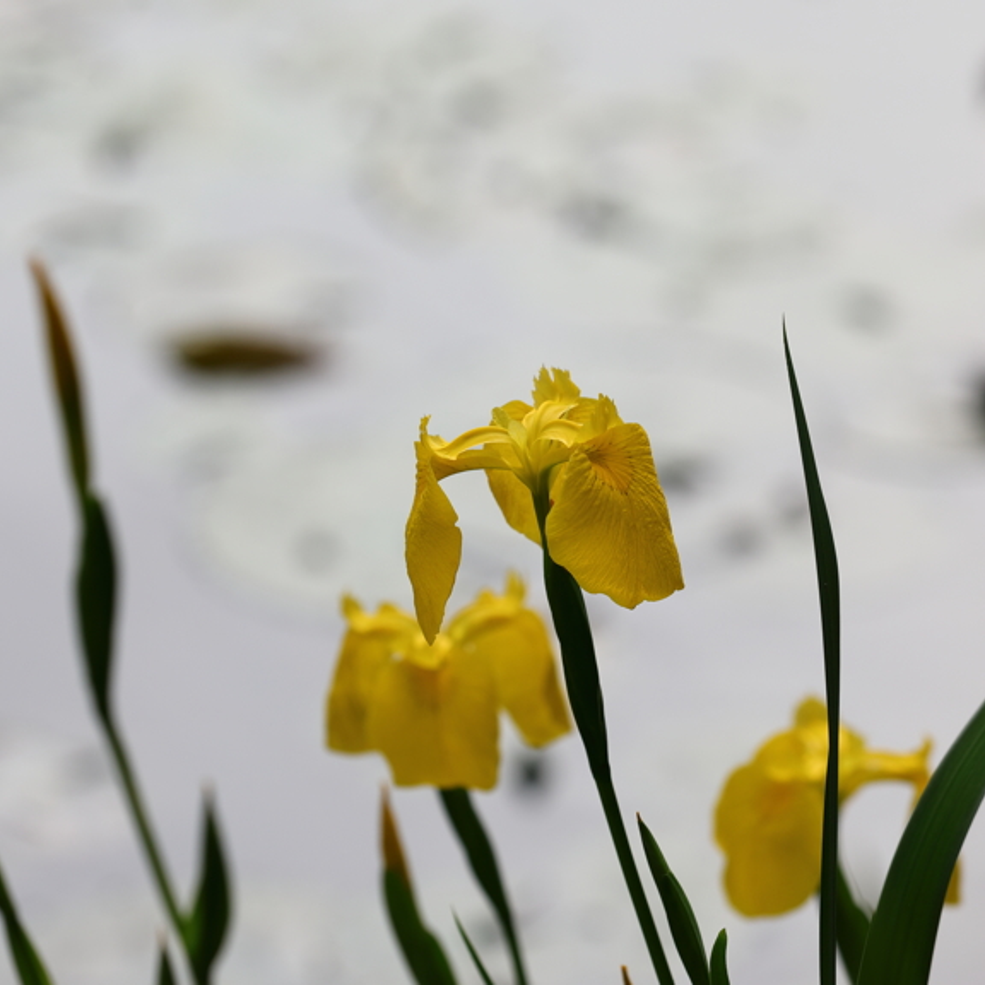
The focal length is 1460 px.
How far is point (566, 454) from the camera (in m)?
0.43
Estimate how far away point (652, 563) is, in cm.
42.1
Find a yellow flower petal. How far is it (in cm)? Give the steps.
Location: (794, 811)
Edge pixels: (725, 890), (861, 736)
Size in the image = √((861 - 725)² + (890 - 736)²) = 205 px
Physical size ≈ 7.4 cm
Distance = focal length · physical size / size in the image = 1460 · 7.4 / 205 = 52.7 cm
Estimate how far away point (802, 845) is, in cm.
53.0
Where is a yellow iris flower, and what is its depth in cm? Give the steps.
Location: (572, 488)
Edge pixels: (414, 495), (667, 501)
Size in the image = √((667 - 414)² + (501 - 495)²) = 253 px
Physical size ≈ 7.4 cm
Distance = focal length · physical size / size in the image = 1460 · 7.4 / 253 = 42.7 cm
